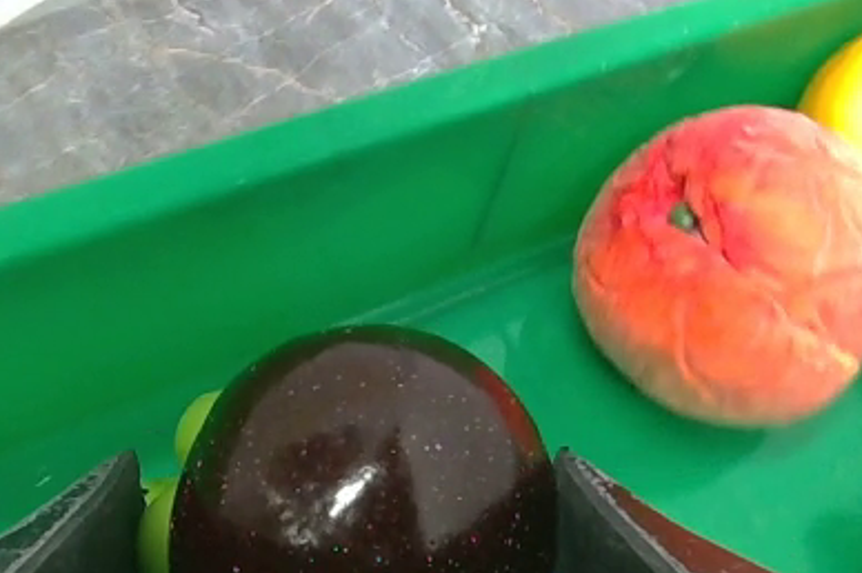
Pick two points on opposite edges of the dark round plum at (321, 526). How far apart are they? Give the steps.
True span ≈ 5.9 cm
Edges: (174, 503), (554, 563)
Apparent span = √((554 − 174)² + (563 − 503)²) = 385 px
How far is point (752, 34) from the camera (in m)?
0.188
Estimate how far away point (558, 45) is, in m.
0.172
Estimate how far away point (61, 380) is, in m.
0.165
